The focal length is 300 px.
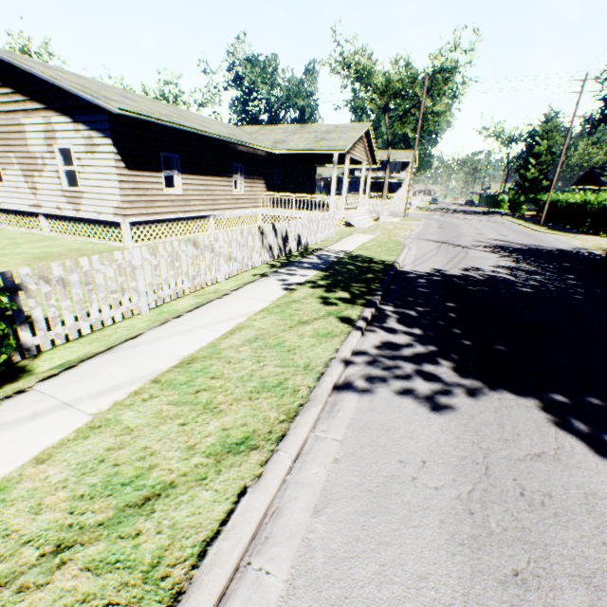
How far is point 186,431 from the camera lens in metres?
3.10

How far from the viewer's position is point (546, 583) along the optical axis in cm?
210

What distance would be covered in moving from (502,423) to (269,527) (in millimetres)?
2876

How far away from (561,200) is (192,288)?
3785cm

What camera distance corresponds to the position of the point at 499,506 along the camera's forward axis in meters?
2.60

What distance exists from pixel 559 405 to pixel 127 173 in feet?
44.8

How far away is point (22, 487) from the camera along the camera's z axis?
8.09 feet

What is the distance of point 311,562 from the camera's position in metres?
2.16

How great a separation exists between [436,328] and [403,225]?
794 inches

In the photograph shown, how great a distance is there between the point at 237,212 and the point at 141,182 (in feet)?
21.8

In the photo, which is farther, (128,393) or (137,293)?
(137,293)

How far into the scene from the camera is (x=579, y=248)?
16.7 meters

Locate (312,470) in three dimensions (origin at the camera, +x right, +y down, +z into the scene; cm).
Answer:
(9, 158, 287)

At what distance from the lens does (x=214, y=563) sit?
6.65ft

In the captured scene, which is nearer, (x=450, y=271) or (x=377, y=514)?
(x=377, y=514)

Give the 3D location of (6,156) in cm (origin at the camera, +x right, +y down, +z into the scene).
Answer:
(-1264, -623, 1290)

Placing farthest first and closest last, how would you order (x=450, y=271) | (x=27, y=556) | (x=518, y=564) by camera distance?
(x=450, y=271)
(x=518, y=564)
(x=27, y=556)

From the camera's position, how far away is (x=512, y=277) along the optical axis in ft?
33.2

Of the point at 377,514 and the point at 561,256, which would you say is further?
the point at 561,256

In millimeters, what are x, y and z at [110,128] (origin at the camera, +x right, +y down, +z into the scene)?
(-6578, -5964, 10344)

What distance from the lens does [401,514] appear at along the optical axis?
8.23 feet

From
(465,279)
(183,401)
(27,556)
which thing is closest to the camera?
(27,556)

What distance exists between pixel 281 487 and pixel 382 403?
168 cm
